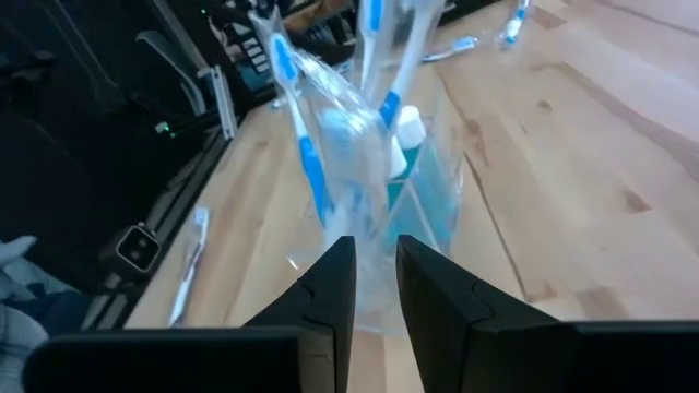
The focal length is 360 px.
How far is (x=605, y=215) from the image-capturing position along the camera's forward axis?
0.223 m

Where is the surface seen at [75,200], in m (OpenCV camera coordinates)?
(-1.741, 0.046, 2.251)

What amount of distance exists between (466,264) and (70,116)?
2977 mm

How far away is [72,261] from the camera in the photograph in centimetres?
210.2

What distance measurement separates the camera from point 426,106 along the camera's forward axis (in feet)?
1.400

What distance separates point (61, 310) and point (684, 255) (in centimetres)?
141.5

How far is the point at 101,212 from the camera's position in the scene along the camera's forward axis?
94.00 inches

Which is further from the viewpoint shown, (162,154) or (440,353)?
(162,154)

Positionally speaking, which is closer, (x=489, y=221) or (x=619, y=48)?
(x=489, y=221)

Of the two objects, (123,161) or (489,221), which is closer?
(489,221)

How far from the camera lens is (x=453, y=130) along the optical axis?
36.7cm

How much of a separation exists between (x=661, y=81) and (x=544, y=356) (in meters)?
0.363

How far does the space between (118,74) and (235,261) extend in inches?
25.20

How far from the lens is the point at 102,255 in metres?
0.374

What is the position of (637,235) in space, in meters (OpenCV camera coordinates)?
(0.169, 0.025, 0.205)

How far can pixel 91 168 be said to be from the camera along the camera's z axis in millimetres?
2419

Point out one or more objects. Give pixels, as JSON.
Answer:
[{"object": "cup", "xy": [381, 218]}]

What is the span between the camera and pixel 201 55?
67.8 centimetres
